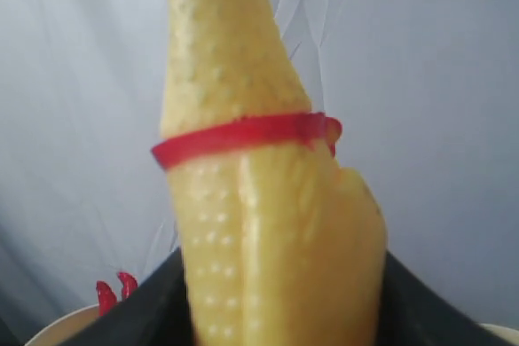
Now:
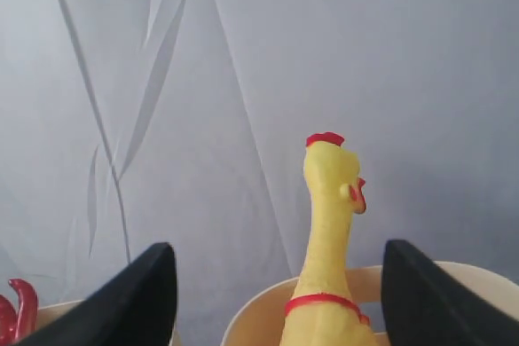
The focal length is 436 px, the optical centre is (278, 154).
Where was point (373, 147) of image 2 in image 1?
[444, 210]
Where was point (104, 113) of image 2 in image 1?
hidden
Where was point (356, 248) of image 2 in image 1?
hidden
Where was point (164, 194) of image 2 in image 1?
hidden
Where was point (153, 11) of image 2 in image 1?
hidden
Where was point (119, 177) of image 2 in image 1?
hidden
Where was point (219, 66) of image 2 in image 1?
hidden
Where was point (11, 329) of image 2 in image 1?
hidden
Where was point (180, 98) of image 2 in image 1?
hidden
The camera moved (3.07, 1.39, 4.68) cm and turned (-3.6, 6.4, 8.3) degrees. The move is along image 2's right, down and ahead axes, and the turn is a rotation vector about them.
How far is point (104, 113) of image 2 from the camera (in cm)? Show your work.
Same point in image 1: hidden, so can't triangulate
Depth by eye ≈ 41.4 cm
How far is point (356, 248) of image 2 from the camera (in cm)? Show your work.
Same point in image 1: hidden, so can't triangulate
Depth by eye ≈ 45.7 cm
